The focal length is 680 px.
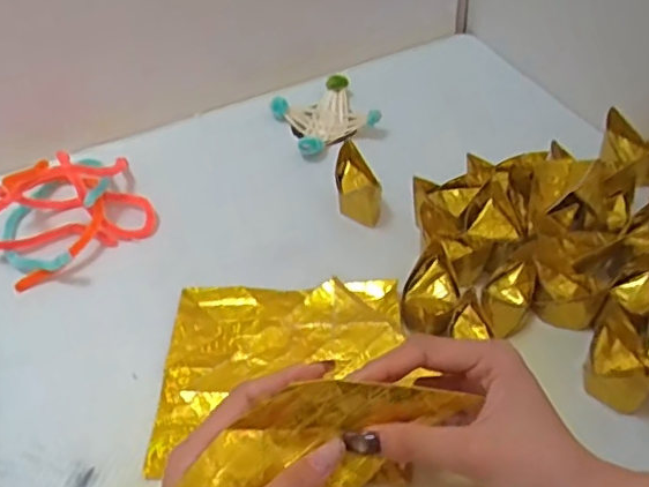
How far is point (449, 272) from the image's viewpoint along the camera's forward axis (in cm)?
45.1

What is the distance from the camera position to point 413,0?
65.3 centimetres

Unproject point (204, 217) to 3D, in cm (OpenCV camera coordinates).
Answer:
(-9.6, -2.1, 54.0)

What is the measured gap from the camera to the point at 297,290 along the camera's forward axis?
46.6cm

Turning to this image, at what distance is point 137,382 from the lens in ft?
1.40

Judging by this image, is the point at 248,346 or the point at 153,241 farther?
the point at 153,241

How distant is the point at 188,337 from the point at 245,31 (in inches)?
13.89

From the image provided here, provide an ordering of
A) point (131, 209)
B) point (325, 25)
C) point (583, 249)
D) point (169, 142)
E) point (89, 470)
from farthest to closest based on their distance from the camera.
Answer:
1. point (325, 25)
2. point (169, 142)
3. point (131, 209)
4. point (583, 249)
5. point (89, 470)

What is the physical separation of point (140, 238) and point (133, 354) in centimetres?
10.5

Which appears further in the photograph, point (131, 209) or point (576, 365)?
point (131, 209)

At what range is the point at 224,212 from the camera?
21.36 inches

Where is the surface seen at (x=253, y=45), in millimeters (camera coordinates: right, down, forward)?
(-71, -197, 674)

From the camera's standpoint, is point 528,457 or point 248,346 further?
point 248,346

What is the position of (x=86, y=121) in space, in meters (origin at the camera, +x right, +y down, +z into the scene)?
(-0.234, -0.120, 0.662)

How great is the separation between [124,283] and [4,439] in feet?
0.42

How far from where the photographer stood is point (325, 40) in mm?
666

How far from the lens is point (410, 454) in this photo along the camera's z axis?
328 millimetres

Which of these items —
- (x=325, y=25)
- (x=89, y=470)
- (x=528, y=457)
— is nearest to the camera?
(x=528, y=457)

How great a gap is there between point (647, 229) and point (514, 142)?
192 mm

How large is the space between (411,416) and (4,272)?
1.060ft

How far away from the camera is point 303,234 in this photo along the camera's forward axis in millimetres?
521

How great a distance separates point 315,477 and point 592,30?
428mm

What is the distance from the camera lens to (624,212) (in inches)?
19.19
